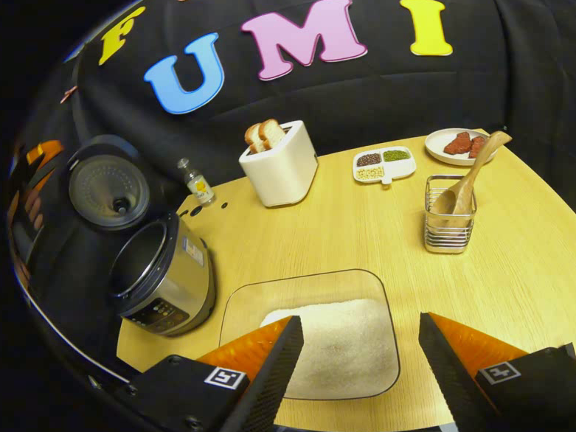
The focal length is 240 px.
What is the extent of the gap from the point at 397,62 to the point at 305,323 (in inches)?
33.65

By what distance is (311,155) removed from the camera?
665 millimetres

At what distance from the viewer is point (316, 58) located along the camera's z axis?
61.0cm

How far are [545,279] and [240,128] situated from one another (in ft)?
3.154

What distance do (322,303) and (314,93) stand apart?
0.714m

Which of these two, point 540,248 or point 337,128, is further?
point 337,128

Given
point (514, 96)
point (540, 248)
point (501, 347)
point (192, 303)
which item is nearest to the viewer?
point (501, 347)

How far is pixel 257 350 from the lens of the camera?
0.343ft

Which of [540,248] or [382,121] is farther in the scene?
[382,121]

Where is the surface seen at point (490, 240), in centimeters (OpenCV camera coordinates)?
(31.9, 4.8, 27.6)

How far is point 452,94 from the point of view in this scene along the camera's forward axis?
59.2 cm

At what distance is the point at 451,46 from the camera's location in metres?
0.460

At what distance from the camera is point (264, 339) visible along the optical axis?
0.117 m

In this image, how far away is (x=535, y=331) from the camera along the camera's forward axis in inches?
5.28

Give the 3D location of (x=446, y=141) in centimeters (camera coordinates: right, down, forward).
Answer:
(43.5, -25.1, 53.1)

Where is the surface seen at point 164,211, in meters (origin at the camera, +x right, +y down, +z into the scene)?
(-0.292, -0.010, 0.494)

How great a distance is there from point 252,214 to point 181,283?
0.310 metres

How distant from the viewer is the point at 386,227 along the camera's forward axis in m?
0.409

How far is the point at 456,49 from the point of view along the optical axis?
462mm

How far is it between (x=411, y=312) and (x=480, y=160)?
259 millimetres

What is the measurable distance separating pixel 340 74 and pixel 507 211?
0.675 m

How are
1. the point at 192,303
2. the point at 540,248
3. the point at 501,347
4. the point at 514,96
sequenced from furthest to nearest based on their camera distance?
the point at 514,96, the point at 192,303, the point at 540,248, the point at 501,347

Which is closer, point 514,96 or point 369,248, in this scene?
point 369,248
